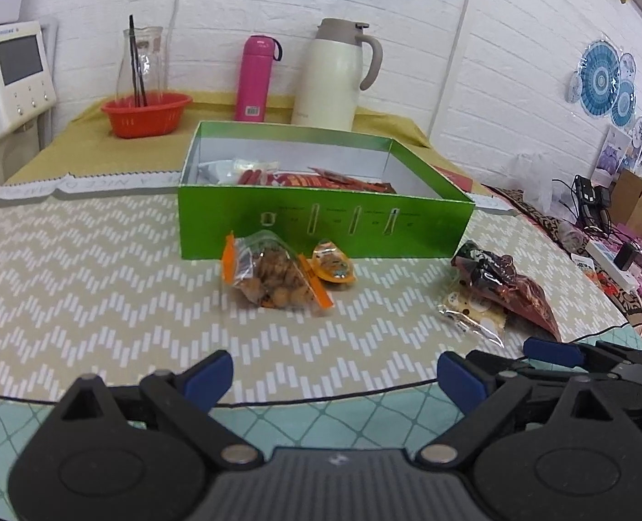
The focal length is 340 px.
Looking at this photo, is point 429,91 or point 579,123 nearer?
point 429,91

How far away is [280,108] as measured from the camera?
70.8 centimetres

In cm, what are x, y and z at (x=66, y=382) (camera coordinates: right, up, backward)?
(-16.1, -7.4, -15.8)

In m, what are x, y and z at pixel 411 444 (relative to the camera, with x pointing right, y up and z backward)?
(0.051, -0.108, -0.173)

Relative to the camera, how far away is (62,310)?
0.660 ft

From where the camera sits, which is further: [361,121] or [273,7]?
[361,121]

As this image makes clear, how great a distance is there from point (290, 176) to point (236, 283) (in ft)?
0.678

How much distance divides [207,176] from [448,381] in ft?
1.199

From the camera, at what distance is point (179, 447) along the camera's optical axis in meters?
0.057

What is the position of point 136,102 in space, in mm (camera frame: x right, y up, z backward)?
(-351, 298, -522)

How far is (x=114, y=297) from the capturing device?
0.734 feet

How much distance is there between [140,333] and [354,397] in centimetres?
14.8

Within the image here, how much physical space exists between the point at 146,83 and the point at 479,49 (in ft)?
2.612

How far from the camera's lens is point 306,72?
24.29 inches

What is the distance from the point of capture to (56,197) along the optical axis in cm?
32.0

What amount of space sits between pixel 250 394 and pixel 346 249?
0.167m

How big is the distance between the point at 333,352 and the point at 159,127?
1.720 feet

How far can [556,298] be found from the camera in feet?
1.070

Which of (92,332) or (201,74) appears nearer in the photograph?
(92,332)

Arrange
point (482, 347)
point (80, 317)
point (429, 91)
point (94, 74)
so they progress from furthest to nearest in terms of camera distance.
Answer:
point (429, 91)
point (94, 74)
point (482, 347)
point (80, 317)

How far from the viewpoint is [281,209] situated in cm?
27.0

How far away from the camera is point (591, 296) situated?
1.144ft

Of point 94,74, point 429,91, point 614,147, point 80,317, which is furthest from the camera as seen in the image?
point 614,147
